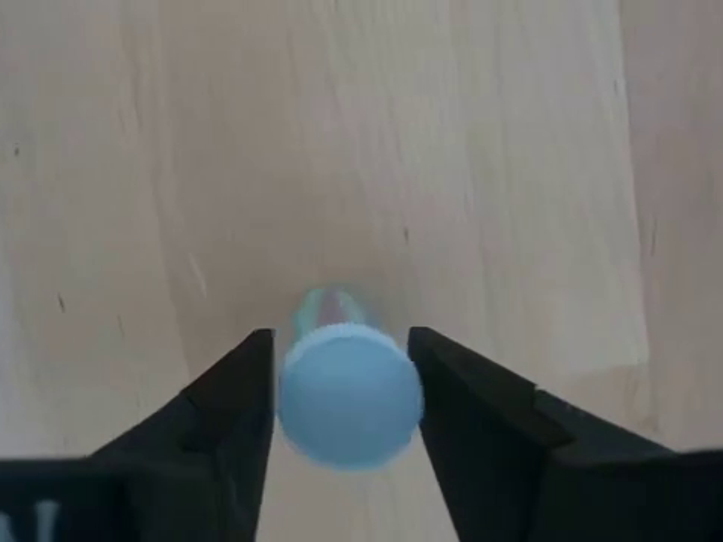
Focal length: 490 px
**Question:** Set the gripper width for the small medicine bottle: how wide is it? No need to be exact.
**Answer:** 3 cm

